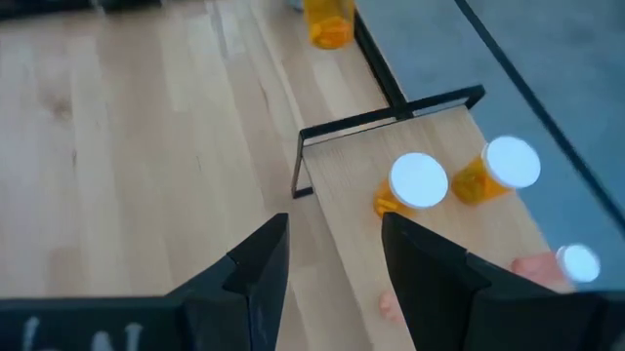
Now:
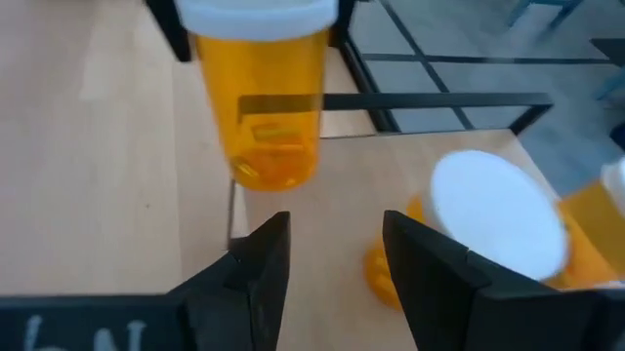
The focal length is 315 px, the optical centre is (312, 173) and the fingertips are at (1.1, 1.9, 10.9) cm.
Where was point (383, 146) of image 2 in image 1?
[380, 133]
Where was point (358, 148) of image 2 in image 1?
[366, 137]
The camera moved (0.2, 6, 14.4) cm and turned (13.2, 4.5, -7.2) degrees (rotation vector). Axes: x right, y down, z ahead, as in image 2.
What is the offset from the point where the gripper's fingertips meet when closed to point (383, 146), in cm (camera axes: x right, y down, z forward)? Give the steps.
Same point in image 1: (380, 133)
Lens distortion: small
Without the rotation = (380, 133) rotated by (-13.2, -4.5, 7.2) degrees = (354, 213)
Parallax in y = 213 - 146 = 67 px
Pixels from centre = 213 - 173 = 40 px
Depth = (focal length * move down - pixels from centre * move ahead) / parallax = (315 * 6 - 40 * 14.4) / 67 = (1890 - 576) / 67 = 1314 / 67 = 19.6 cm
Right of the camera = (x - centre x) * depth / focal length = (383 - 312) * 19.6 / 315 = 4.4 cm
Down from the camera = (y - centre y) * depth / focal length = (146 - 173) * 19.6 / 315 = -1.7 cm
From the fingertips = (right, down, depth) - fingertips = (4.4, -1.7, 19.6) - (1.1, 1.9, 10.9) = (3.3, -3.6, 8.7) cm
Is that point where the fingertips would close? no
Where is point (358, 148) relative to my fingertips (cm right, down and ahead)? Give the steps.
Same point in image 1: (366, 137)
Lens distortion: small
Without the rotation = (366, 137) rotated by (-13.2, -4.5, 7.2) degrees = (340, 215)
Parallax in y = 215 - 148 = 67 px
Pixels from centre = 215 - 173 = 42 px
Depth = (focal length * move down - pixels from centre * move ahead) / parallax = (315 * 6 - 42 * 14.4) / 67 = (1890 - 604.8) / 67 = 1285.2 / 67 = 19.2 cm
Right of the camera = (x - centre x) * depth / focal length = (358 - 312) * 19.2 / 315 = 2.8 cm
Down from the camera = (y - centre y) * depth / focal length = (148 - 173) * 19.2 / 315 = -1.5 cm
From the fingertips = (right, down, depth) - fingertips = (2.8, -1.5, 19.2) - (1.1, 1.9, 10.9) = (1.7, -3.4, 8.3) cm
Is that point where the fingertips would close? no
